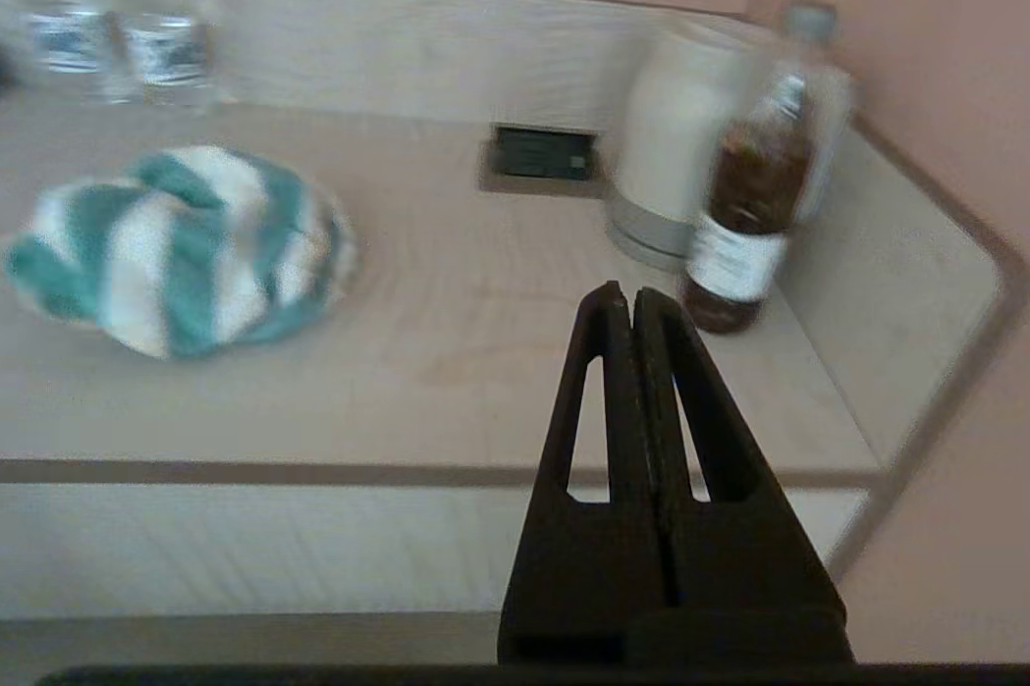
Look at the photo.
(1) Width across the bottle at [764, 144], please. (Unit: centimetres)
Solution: about 5.6 centimeters
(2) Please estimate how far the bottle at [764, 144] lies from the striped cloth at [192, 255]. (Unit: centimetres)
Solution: about 35.0 centimeters
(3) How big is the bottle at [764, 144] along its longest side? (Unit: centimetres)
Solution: about 19.4 centimeters
